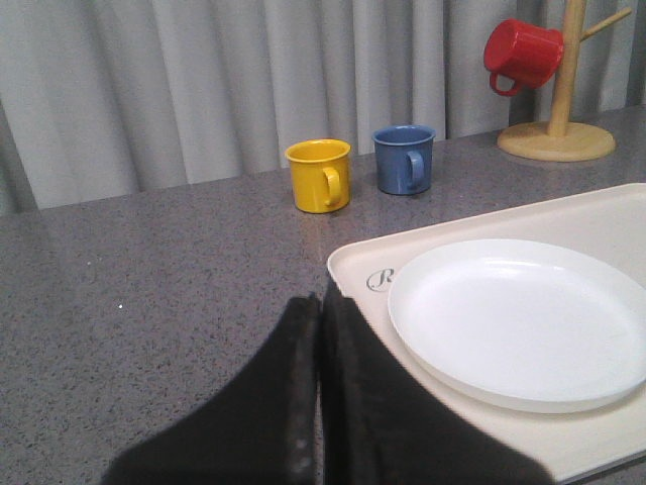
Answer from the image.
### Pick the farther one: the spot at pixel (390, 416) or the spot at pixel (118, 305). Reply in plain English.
Farther: the spot at pixel (118, 305)

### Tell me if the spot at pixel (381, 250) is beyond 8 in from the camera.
Yes

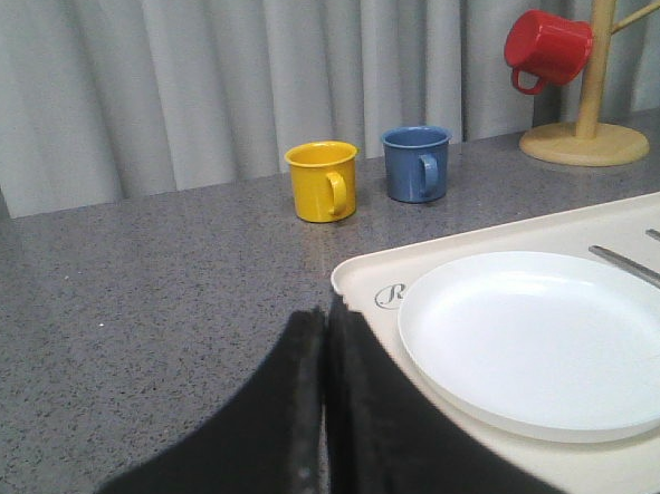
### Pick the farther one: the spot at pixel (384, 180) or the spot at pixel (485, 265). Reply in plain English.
Farther: the spot at pixel (384, 180)

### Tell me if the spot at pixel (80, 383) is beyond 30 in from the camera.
No

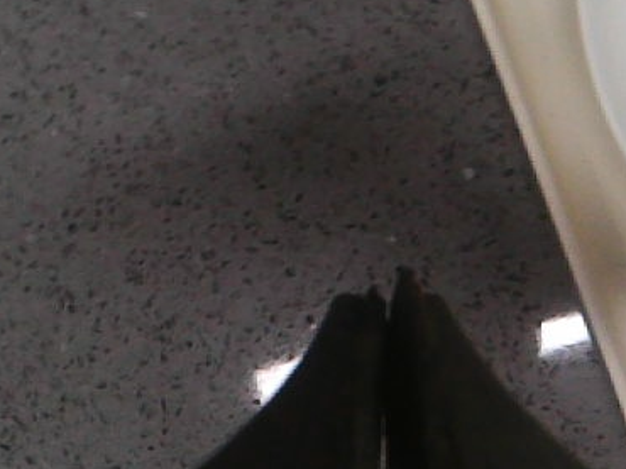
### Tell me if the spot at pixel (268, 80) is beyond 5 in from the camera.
Yes

